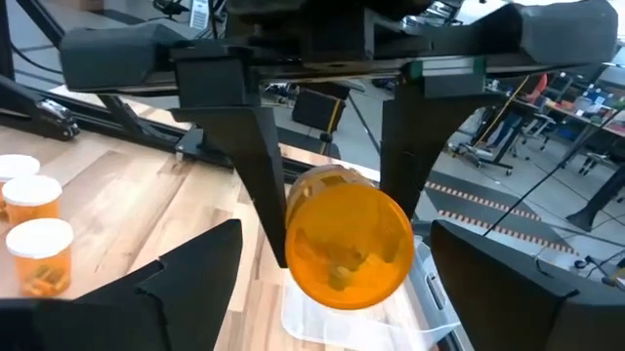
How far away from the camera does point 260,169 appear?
0.12 m

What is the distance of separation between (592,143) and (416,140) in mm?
6666

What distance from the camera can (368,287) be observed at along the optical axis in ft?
0.33

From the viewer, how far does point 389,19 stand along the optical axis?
0.11 meters

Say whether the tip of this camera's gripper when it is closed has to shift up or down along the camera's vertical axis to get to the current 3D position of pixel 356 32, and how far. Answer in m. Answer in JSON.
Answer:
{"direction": "up", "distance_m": 0.064}

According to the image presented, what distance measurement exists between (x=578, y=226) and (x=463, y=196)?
1498 mm

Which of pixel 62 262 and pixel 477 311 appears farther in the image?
pixel 62 262

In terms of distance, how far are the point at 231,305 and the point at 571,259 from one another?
3.32 metres

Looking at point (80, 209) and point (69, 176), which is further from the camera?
point (69, 176)

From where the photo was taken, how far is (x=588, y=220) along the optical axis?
3.39 meters

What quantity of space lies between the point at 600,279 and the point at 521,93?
216.0cm

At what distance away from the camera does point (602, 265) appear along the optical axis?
2.44m

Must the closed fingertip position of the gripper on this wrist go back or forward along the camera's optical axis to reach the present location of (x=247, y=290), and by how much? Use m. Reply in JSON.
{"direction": "forward", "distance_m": 0.276}

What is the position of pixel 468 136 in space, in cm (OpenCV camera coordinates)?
(230.0, -60.5, 459.3)

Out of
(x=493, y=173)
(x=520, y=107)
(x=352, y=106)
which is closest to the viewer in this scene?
(x=520, y=107)

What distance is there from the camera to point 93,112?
588 millimetres

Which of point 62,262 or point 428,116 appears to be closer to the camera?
point 428,116

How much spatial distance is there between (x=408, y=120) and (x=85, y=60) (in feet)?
0.36

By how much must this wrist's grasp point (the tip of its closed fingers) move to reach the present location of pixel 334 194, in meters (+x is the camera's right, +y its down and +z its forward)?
(-0.003, -0.013, -0.005)

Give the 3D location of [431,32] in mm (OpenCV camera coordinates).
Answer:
(46, -55, 120)

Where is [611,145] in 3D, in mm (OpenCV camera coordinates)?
(4709, -495, 4898)

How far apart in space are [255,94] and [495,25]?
89mm

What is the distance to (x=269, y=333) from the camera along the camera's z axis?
1.132 ft

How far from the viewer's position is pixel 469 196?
3138 millimetres

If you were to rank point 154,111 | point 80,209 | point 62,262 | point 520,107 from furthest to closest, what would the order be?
point 520,107
point 154,111
point 80,209
point 62,262

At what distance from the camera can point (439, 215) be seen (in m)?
2.59

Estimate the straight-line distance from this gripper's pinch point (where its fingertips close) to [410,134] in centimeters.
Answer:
4.6
